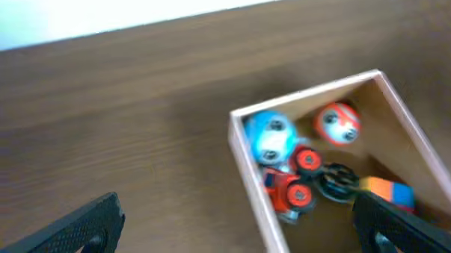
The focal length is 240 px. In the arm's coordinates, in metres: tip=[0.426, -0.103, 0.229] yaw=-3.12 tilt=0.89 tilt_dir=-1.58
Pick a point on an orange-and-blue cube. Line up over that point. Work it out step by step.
Orange-and-blue cube: pixel (396, 192)
Spot straight below the gripper: (230, 222)
Gap right in the picture: about 0.197 m
Gap up in the picture: about 0.032 m
Picture right, in the arm's axes = (cos(yaw), sin(yaw)) = (cos(-3.12), sin(-3.12)) = (-1.000, -0.022)
Picture up, in the arm's axes = (-sin(yaw), cos(yaw)) = (0.022, -1.000)
Move = gap right * picture right + gap up * picture up = 0.197 * (-1.000, -0.022) + 0.032 * (0.022, -1.000) = (-0.196, -0.036) m
Goal = tip + move = (0.426, -0.103) + (-0.196, -0.036) = (0.230, -0.139) m
Distance to move = sqrt((-0.196)^2 + (-0.036)^2) = 0.199 m
Lined up before the move (within 0.02 m)? 0.199 >= 0.02, so no
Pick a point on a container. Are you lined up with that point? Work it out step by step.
Container: pixel (391, 153)
Spot straight below the gripper: (230, 222)
Gap right in the picture: about 0.202 m
Gap up in the picture: about 0.081 m
Picture right, in the arm's axes = (cos(yaw), sin(yaw)) = (cos(-3.12), sin(-3.12)) = (-1.000, -0.022)
Picture up, in the arm's axes = (-sin(yaw), cos(yaw)) = (0.022, -1.000)
Move = gap right * picture right + gap up * picture up = 0.202 * (-1.000, -0.022) + 0.081 * (0.022, -1.000) = (-0.200, -0.085) m
Goal = tip + move = (0.426, -0.103) + (-0.200, -0.085) = (0.226, -0.188) m
Distance to move = sqrt((-0.200)^2 + (-0.085)^2) = 0.217 m
Lined up (within 0.02 m)? 0.217 >= 0.02, so no
